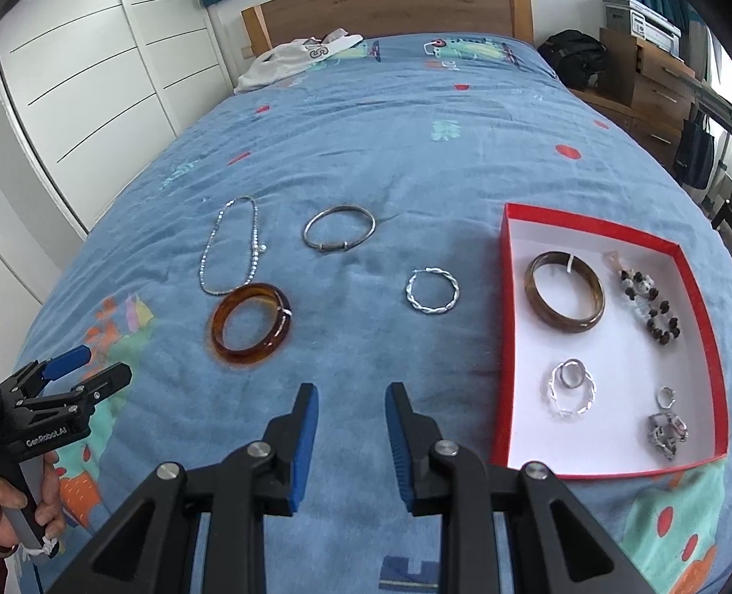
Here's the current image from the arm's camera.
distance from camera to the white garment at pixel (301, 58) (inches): 39.1
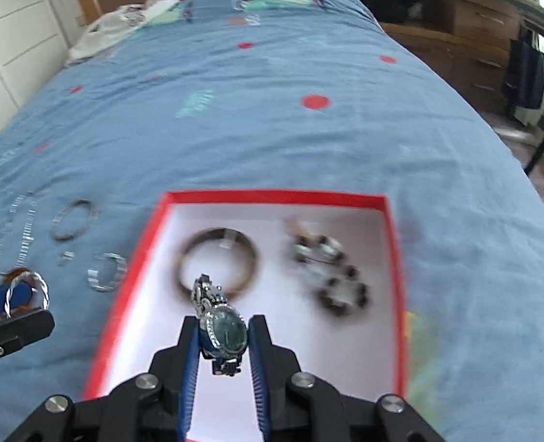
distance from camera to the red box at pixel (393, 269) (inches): 8.0
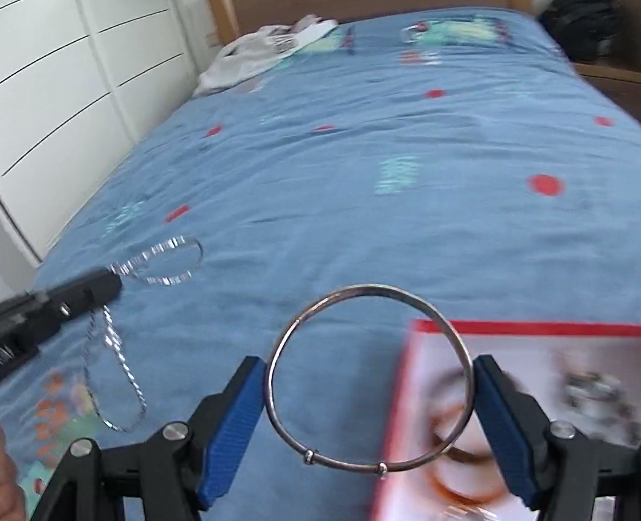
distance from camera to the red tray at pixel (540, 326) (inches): 8.3
